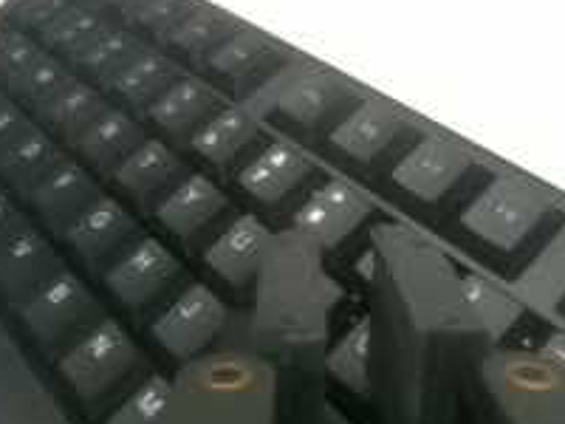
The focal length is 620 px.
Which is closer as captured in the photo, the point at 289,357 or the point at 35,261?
the point at 289,357

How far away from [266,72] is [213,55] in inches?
0.77

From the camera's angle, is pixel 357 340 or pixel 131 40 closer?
pixel 357 340

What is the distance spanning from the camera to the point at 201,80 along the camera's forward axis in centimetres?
17.6

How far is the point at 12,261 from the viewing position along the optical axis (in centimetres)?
15.1

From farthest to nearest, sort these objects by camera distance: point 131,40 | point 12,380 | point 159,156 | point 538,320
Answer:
point 131,40 → point 159,156 → point 12,380 → point 538,320

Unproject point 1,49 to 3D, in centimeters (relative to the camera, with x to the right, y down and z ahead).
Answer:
(-9.2, -5.3, 20.4)

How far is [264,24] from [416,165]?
4.03 inches

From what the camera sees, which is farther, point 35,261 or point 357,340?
point 35,261

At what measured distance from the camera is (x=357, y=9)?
0.684 feet

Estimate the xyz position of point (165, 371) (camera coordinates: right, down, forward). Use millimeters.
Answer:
(-25, 34, 130)

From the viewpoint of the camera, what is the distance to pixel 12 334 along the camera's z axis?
5.60 inches

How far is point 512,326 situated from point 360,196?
0.140 feet

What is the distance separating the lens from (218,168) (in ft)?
0.496

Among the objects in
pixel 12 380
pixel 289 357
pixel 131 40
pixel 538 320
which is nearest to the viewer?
pixel 289 357

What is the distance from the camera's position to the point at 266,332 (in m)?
0.071

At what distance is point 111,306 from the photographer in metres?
0.141

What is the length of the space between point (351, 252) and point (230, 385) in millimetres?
71

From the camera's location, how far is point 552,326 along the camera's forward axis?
11.3 centimetres

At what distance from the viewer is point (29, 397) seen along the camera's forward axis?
5.11 inches

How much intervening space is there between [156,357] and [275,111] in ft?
0.222

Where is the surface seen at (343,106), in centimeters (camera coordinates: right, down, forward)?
(1.5, -2.6, 15.4)

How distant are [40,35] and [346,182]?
0.408ft
